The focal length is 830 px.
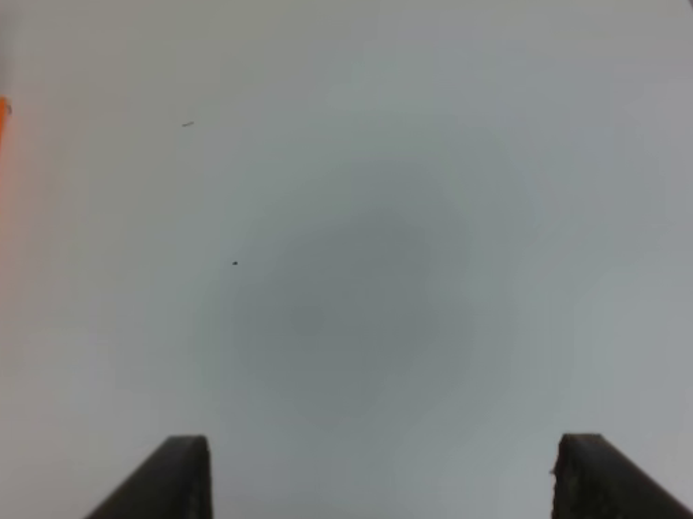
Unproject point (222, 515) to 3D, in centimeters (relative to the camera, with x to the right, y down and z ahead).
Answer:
(-5.7, 11.8, 38.3)

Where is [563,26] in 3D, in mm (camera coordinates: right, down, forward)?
(148, -159, 575)

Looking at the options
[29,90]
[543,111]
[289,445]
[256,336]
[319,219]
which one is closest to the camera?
[289,445]

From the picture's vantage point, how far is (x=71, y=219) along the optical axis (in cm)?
50.4

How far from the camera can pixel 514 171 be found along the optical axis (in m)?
0.50

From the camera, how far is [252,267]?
47.1 centimetres

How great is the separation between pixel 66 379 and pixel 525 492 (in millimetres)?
239

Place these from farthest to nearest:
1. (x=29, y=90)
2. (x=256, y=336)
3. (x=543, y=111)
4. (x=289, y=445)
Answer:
(x=29, y=90)
(x=543, y=111)
(x=256, y=336)
(x=289, y=445)

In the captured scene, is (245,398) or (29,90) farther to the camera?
(29,90)

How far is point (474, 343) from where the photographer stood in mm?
428

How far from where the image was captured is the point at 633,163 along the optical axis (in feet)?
1.63

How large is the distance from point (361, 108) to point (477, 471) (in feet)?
0.84

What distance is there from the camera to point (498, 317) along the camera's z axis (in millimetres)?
437

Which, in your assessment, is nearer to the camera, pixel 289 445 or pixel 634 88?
pixel 289 445

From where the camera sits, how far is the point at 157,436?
0.41m

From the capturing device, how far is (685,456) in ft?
1.25

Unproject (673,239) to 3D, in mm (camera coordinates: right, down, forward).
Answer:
(180, -11, 459)

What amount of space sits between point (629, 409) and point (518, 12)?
0.31m

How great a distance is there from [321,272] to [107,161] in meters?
0.17

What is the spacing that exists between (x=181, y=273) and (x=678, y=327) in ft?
0.88

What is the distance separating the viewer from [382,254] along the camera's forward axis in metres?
0.47

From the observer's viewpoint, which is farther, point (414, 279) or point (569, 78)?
point (569, 78)

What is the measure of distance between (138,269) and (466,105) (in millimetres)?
229
